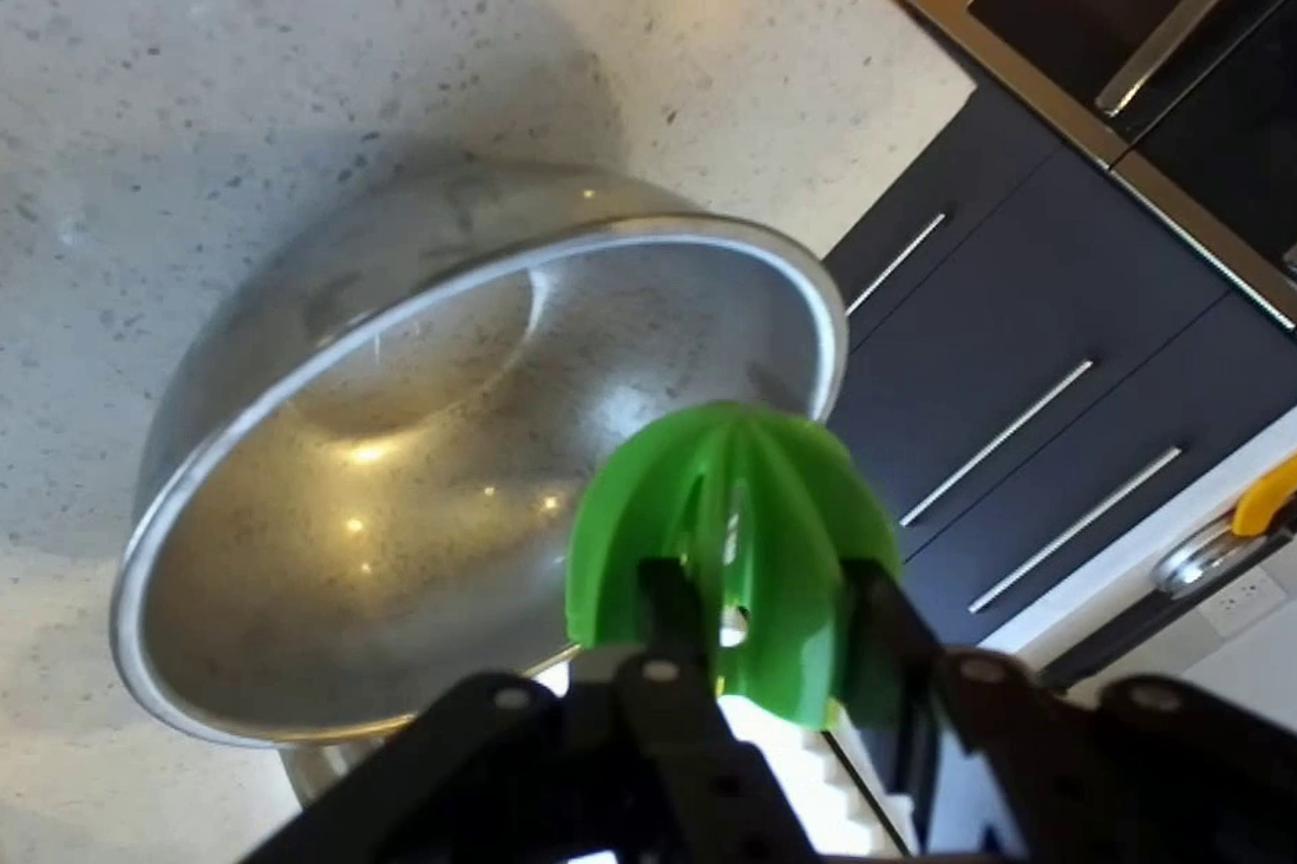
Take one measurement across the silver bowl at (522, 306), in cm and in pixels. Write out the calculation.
True size ≈ 16.9 cm
Opposite edges: (148, 708), (692, 205)
Size in the image = √((692 - 148)² + (708 - 205)²) = 741 px
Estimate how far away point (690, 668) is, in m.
0.12
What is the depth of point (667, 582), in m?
0.16
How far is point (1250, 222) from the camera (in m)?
1.21
